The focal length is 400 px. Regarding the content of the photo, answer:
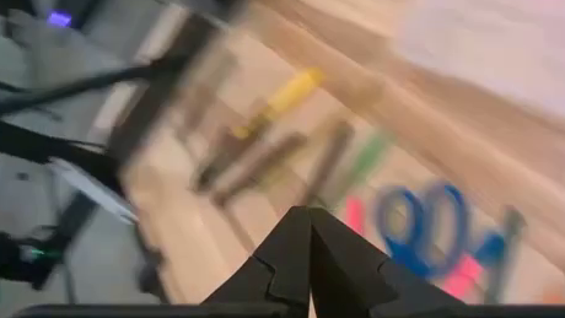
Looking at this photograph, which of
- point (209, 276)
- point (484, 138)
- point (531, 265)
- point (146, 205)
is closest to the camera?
point (531, 265)

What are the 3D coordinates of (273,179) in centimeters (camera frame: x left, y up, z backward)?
(1.1, -2.3, -45.0)

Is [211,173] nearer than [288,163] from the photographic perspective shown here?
No

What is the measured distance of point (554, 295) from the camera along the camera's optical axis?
0.266 metres

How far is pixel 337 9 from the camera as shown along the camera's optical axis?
47.0 cm

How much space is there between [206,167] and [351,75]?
0.228 m

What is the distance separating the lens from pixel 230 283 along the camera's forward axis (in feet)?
0.216

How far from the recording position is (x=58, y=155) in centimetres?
59.9

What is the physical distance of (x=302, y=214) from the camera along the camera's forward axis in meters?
0.101

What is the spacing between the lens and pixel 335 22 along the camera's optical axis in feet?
1.522

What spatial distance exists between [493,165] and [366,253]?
0.912ft

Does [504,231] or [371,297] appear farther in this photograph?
[504,231]

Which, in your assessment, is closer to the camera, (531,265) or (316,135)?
(531,265)

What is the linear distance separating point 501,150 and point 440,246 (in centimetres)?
8.8

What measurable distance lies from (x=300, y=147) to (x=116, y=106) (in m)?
0.435

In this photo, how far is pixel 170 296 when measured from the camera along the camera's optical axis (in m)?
0.500

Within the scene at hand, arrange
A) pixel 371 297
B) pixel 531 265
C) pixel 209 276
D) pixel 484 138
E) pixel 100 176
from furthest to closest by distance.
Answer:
pixel 100 176
pixel 209 276
pixel 484 138
pixel 531 265
pixel 371 297

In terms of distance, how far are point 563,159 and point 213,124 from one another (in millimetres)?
401

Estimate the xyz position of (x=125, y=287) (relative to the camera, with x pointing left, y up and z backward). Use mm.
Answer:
(225, -185, -566)

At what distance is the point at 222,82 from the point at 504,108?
14.45 inches

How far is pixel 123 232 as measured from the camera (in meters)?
0.612

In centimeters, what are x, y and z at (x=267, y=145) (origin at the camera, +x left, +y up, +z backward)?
(1.9, 1.6, -47.4)

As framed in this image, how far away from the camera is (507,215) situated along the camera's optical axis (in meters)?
0.296
